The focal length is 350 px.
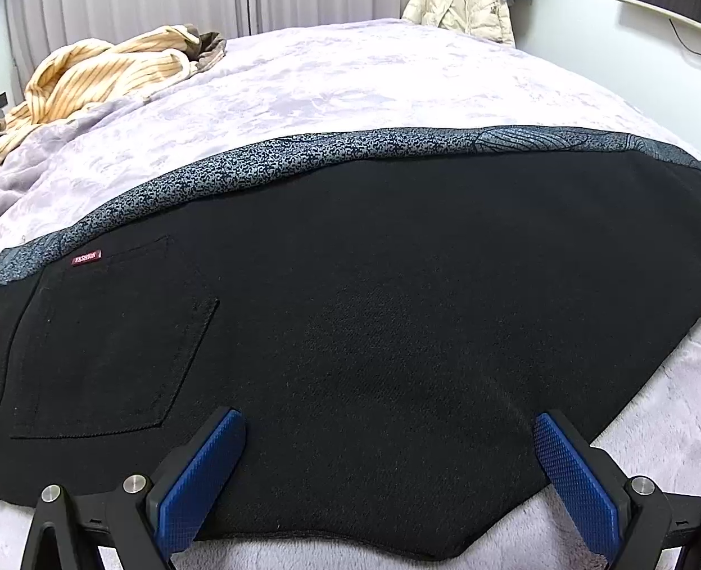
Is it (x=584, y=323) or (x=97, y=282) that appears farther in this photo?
(x=97, y=282)

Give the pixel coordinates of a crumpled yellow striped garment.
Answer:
[103,73]

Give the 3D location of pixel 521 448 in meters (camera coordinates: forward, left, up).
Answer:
(0.084, -0.049, -0.047)

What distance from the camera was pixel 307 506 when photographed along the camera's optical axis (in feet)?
0.257

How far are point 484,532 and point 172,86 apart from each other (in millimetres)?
700

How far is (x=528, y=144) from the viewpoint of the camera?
193mm

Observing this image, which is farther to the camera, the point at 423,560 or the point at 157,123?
the point at 157,123

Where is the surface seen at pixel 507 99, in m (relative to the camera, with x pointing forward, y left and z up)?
(0.323, -0.170, 0.213)

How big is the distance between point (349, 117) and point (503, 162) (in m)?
0.154

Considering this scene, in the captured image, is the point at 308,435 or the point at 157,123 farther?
the point at 157,123

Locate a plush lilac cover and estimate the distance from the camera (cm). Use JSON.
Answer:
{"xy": [414, 78], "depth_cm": 37.2}

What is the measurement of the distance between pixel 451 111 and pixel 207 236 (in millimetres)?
250

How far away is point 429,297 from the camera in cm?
12.0

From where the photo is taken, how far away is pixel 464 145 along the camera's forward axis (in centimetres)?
18.8

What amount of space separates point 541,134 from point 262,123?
0.236 meters

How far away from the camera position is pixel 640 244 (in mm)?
136

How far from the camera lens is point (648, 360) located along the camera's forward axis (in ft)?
0.316

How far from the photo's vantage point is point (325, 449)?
0.292ft

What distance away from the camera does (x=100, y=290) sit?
14.2 centimetres
